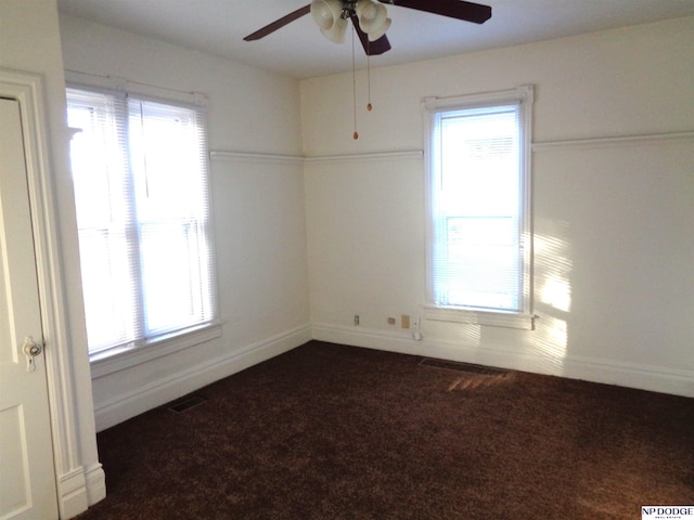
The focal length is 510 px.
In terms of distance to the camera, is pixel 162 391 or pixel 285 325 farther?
pixel 285 325

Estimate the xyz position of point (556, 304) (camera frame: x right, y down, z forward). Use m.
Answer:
(1.72, 0.37, 4.17)

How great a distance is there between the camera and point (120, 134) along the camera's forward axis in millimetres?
3473

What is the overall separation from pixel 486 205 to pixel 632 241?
1.15 metres

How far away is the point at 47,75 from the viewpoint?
237cm

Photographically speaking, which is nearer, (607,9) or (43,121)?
(43,121)

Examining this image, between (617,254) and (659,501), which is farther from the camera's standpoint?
(617,254)

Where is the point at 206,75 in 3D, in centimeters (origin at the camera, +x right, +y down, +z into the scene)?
(-114, -150, 412)

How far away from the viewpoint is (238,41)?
383 centimetres

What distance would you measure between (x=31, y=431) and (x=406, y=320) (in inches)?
128

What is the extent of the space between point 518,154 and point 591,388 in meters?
1.94

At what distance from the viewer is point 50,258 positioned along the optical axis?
2418mm

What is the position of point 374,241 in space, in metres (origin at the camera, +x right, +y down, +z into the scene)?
(0.27, -0.19, 5.00)

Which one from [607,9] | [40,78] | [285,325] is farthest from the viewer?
[285,325]

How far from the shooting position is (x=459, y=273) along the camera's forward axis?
15.0 feet

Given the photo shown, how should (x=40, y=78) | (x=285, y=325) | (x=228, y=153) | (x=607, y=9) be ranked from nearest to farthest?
(x=40, y=78), (x=607, y=9), (x=228, y=153), (x=285, y=325)

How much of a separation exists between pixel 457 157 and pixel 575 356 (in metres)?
1.93

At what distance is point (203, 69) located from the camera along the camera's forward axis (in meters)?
4.10

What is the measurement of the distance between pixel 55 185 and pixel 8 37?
26.1 inches

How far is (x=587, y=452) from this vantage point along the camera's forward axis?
3.01 m

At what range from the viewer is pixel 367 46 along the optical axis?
294 centimetres

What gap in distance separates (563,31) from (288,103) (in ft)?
8.33

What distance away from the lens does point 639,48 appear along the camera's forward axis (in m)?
3.69
